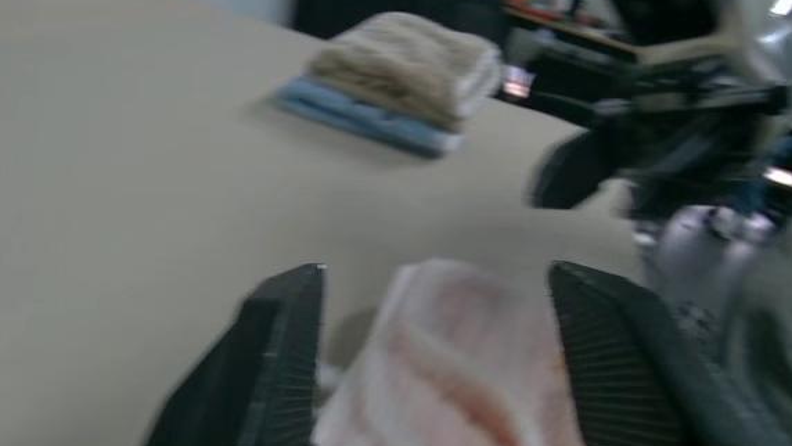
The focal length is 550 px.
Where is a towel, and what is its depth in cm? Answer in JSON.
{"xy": [405, 64], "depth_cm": 47.8}
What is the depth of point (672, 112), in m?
0.227
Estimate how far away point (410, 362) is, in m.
0.247
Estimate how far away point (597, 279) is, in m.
0.090
